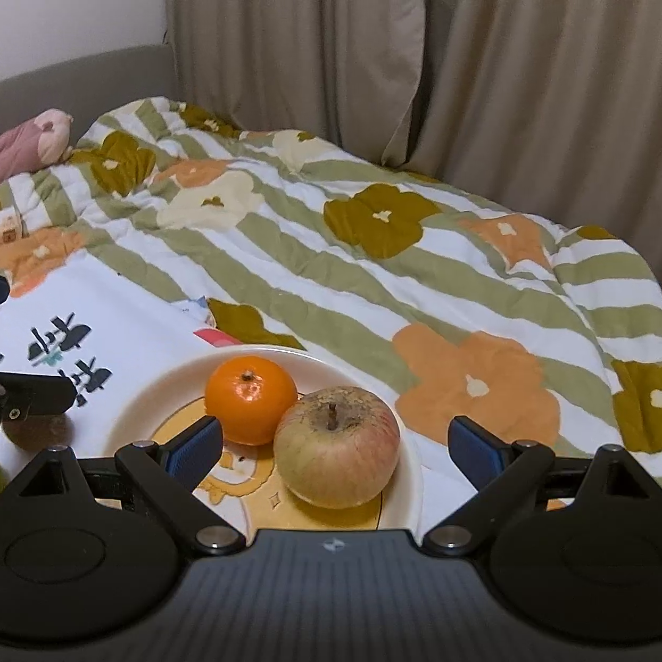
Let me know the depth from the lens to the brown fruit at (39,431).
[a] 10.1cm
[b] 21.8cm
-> b
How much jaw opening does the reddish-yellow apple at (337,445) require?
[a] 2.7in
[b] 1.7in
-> a
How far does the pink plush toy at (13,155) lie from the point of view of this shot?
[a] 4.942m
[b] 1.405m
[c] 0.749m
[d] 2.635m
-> c
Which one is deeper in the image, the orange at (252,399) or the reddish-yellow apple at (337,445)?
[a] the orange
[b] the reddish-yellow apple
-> a
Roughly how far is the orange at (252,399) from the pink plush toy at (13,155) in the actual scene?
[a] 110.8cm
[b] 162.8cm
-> a
